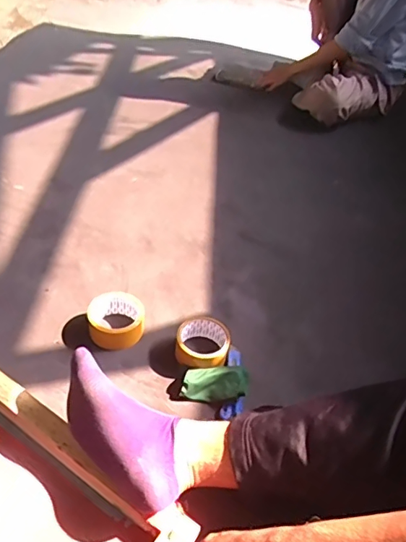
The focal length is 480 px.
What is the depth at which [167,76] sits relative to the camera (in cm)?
164.9

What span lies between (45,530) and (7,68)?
1399 millimetres

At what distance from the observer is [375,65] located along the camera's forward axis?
1.545 m

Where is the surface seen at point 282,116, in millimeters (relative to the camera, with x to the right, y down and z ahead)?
(243, -474, 1496)

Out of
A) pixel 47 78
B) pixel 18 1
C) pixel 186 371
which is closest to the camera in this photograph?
pixel 186 371

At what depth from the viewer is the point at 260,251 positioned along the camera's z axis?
1011 millimetres

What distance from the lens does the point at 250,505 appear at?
599 millimetres

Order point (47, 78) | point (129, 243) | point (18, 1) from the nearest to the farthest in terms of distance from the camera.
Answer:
1. point (129, 243)
2. point (47, 78)
3. point (18, 1)

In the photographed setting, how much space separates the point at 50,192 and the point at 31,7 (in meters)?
1.703

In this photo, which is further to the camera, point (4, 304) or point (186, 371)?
point (4, 304)

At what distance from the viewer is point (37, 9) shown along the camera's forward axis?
2.316m

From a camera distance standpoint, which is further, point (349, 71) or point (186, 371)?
point (349, 71)

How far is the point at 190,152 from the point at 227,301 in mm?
510

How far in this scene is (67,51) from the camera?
66.62 inches

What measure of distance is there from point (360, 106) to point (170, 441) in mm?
1223

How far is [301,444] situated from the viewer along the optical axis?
581 millimetres

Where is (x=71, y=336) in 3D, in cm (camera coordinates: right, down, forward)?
(-22.6, 11.2, 83.0)

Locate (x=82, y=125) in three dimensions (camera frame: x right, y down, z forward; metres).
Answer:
(-0.329, -0.398, 1.332)

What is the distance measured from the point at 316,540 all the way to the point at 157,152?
102.5 centimetres

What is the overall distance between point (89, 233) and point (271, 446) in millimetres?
619

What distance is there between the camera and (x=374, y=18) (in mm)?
1526

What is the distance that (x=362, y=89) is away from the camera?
57.03 inches

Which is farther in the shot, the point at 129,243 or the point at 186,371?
the point at 129,243
